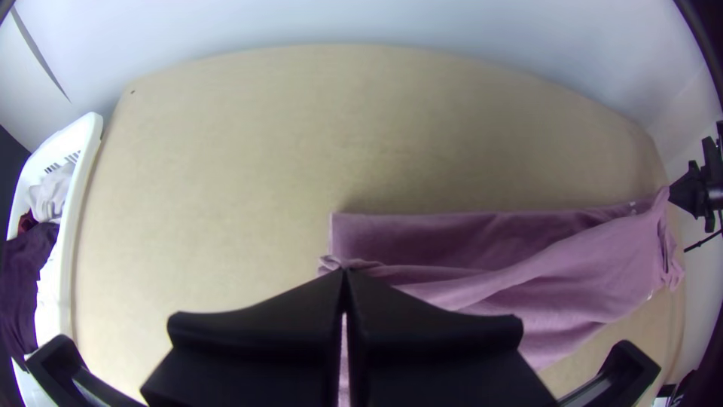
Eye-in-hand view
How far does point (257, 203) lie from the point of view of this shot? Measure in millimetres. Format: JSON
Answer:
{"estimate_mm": 179}
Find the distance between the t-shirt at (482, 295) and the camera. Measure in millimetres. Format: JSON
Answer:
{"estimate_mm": 141}
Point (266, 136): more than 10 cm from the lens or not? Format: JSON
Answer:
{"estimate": true}
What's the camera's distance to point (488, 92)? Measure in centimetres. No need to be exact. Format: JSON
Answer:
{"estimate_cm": 23}
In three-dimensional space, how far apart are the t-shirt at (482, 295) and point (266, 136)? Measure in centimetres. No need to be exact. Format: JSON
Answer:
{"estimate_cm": 20}
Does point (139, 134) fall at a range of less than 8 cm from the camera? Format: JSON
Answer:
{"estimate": false}
